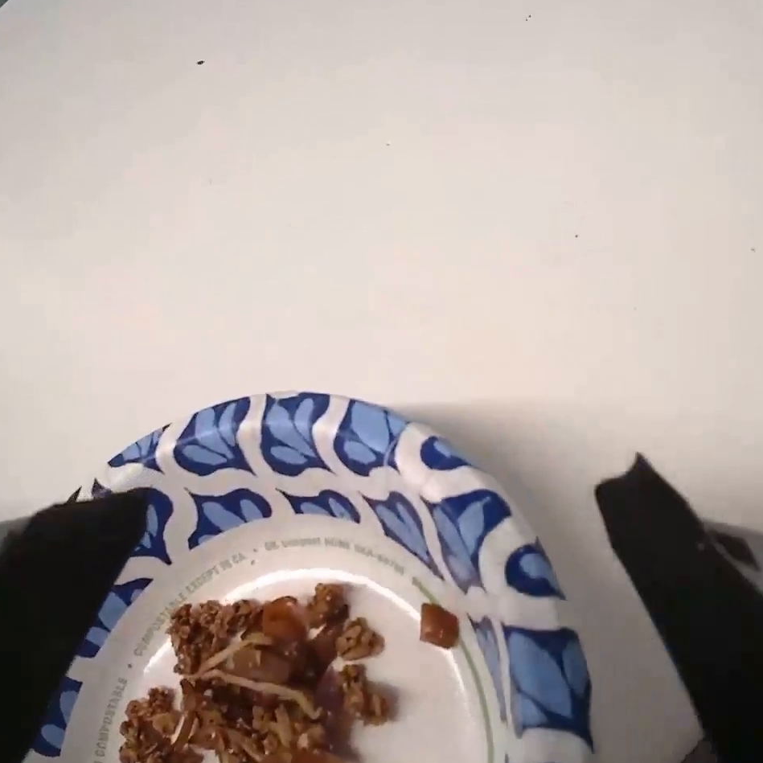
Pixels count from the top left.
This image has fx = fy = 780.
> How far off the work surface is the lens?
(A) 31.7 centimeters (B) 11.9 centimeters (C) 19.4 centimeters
(C)
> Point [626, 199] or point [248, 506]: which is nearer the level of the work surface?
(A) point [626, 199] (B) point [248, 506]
(A)
